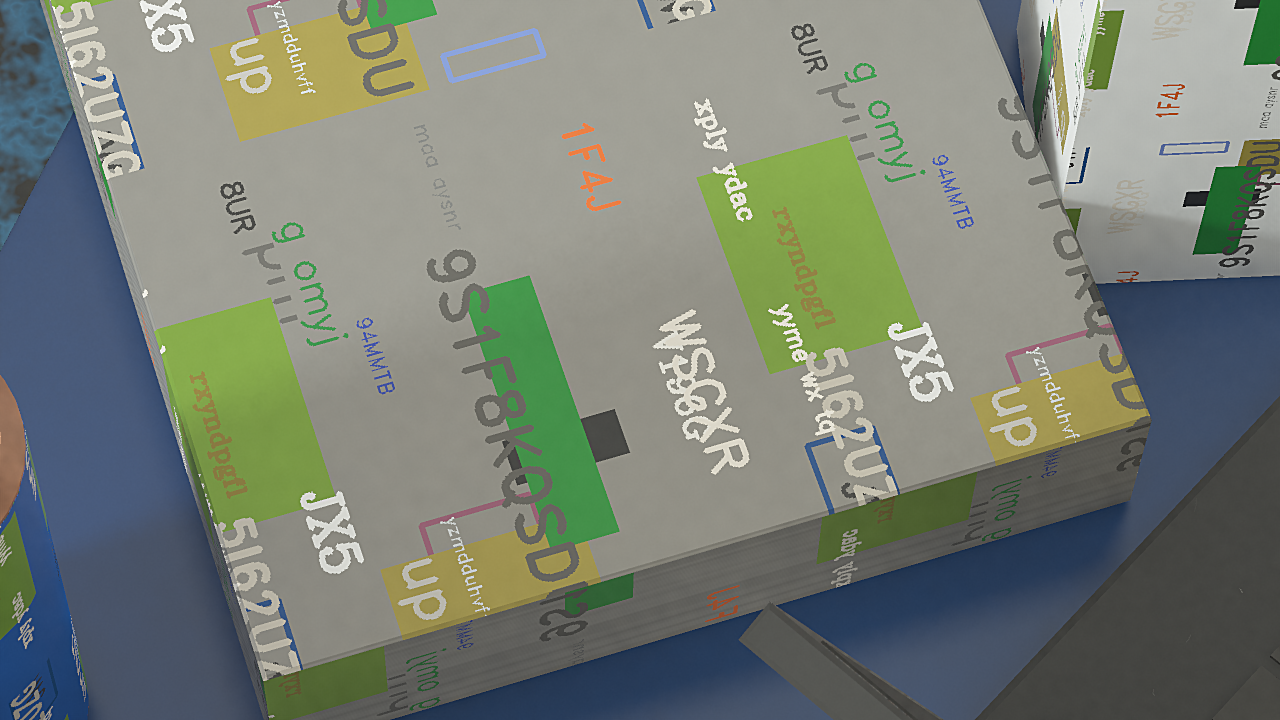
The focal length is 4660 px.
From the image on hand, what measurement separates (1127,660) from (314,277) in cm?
18.5

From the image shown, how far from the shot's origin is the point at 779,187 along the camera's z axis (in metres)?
0.97

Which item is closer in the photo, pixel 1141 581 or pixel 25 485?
pixel 25 485

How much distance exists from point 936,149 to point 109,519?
19.0 centimetres

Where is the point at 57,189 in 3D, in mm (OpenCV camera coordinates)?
(-127, -37, 1014)

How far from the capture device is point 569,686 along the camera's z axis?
3.169 ft

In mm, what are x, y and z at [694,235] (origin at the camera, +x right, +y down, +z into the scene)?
(11, -26, 965)

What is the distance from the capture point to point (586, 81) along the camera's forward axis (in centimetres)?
98.0

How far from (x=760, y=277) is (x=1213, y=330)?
10.8 centimetres

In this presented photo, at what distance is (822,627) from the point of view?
972mm

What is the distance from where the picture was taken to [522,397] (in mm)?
948

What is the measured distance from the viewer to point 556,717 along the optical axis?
3.159 ft

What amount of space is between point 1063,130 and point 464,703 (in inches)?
6.74

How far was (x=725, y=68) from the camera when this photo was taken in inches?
38.67

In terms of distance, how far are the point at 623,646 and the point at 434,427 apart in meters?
0.06

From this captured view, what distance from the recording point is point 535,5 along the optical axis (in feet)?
3.24

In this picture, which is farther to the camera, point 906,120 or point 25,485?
point 906,120

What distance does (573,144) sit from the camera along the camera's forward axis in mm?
974

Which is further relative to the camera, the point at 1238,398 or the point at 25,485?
the point at 1238,398

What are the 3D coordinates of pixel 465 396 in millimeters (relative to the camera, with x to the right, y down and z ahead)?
(-35, 7, 948)

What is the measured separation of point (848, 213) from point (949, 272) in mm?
25
